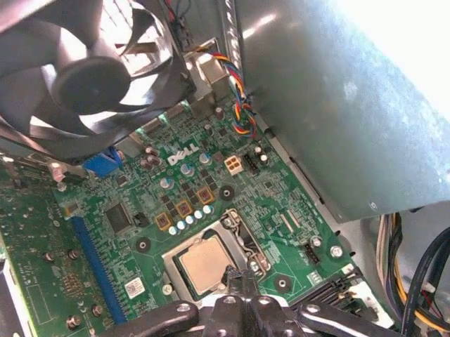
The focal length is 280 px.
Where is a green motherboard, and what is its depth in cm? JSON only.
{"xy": [131, 210], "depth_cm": 22.6}
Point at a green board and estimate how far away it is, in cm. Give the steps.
Position in the image: (269, 196)
Edges: (112, 281), (289, 169)
Apparent span = √((289 − 112)² + (281 − 169)²) = 209 px
Actual span ≈ 16.3 cm
Depth = focal length × actual span / apparent span = 280 × 16.3 / 209 = 21.8 cm
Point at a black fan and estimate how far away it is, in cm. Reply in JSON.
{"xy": [55, 81], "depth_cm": 12.3}
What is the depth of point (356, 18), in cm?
8.0
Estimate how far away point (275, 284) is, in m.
0.198
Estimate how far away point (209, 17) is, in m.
0.187
